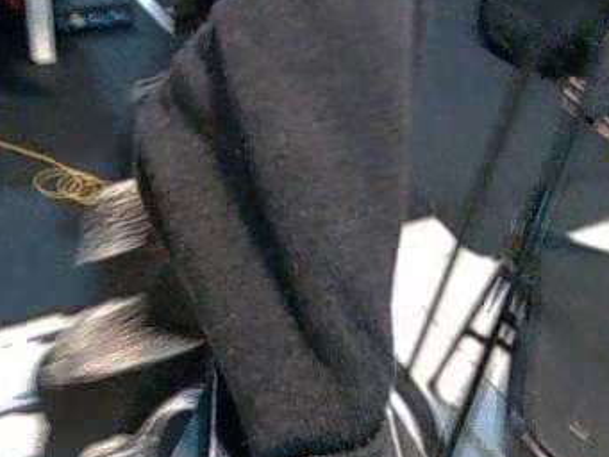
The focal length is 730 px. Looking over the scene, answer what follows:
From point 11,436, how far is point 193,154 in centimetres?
97.6

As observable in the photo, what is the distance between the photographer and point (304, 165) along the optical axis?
0.09 meters

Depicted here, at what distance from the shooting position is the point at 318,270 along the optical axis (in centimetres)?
8.1

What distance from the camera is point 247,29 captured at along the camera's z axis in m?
0.09

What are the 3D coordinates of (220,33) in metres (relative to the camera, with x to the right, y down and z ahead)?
(-0.011, -0.025, 0.094)

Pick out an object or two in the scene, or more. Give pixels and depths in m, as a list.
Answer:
- black cloth (284, 207): 0.084 m

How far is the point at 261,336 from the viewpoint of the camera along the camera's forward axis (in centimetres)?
8.0

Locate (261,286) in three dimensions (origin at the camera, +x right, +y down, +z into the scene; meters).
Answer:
(-0.005, 0.007, 0.083)

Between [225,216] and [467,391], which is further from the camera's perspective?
[467,391]

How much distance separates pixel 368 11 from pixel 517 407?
0.60m

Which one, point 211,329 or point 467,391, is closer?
point 211,329

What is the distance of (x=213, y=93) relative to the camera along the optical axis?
94mm

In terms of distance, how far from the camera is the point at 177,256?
9.0cm

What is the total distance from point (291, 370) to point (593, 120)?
0.79 m

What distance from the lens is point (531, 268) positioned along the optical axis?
0.80m

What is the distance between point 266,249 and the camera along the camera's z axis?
8.5 cm
